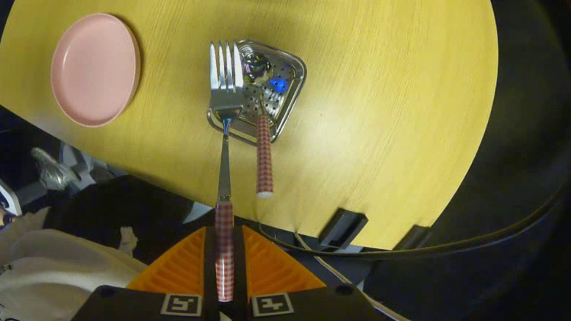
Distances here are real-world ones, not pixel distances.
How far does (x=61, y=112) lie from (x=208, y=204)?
35.2 cm

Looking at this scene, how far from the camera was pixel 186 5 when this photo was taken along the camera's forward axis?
25.4 centimetres

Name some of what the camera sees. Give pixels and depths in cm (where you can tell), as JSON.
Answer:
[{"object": "yellow table", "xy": [383, 84], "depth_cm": 30.4}, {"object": "fork", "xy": [225, 84]}, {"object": "spoon", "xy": [262, 136]}, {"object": "metal cutlery holder", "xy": [291, 84]}, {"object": "pink plate", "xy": [95, 70], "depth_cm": 27.2}]

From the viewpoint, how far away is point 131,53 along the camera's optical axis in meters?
0.27

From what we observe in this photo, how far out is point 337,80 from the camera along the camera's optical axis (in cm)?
30.1

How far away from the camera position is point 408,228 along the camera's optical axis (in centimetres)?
39.0

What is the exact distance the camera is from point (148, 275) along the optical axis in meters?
0.08

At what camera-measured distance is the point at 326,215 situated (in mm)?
372

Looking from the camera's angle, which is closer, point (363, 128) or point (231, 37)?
point (231, 37)

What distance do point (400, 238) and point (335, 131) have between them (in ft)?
0.90

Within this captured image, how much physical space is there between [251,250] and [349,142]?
25.4cm

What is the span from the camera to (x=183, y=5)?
9.99 inches

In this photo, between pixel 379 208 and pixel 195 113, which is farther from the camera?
pixel 379 208

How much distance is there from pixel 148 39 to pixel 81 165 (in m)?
1.38

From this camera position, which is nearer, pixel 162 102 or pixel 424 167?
pixel 162 102

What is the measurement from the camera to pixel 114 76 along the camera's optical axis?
280 mm

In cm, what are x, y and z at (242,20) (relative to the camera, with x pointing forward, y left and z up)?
(26.9, 4.7, 21.5)

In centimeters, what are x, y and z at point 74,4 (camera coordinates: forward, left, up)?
(21.8, 37.1, 33.7)
